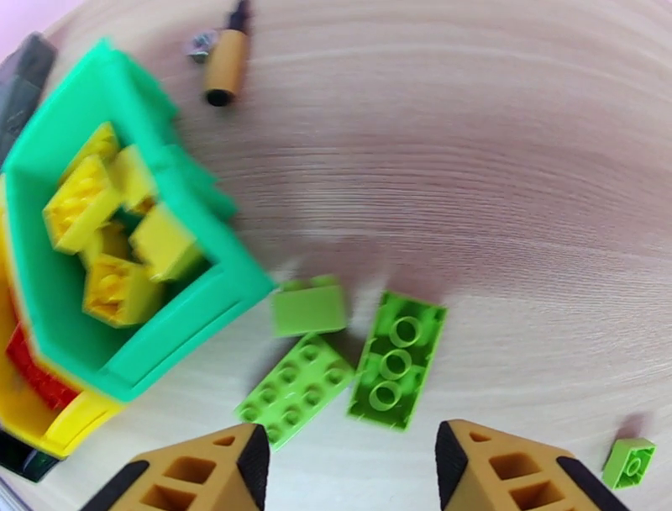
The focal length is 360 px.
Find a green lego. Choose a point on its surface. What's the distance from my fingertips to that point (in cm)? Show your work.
Where the fingertips would meet: at (353, 440), depth ~ 9.0 cm
Green lego: at (400, 348), depth ~ 16.1 cm
Forward = object depth - fingertip depth = 16.1 - 9.0 = 7.1 cm
Right of the fingertips ~ 2.3 cm
Down from the fingertips ~ -1.0 cm
Straight-line distance = sqrt(forward**2 + right**2 + down**2) = sqrt(7.1**2 + 2.3**2 + (-1.0)**2) = 7.5 cm
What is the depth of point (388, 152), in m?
0.19
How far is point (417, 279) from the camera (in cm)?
18.0
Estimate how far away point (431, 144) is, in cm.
18.3
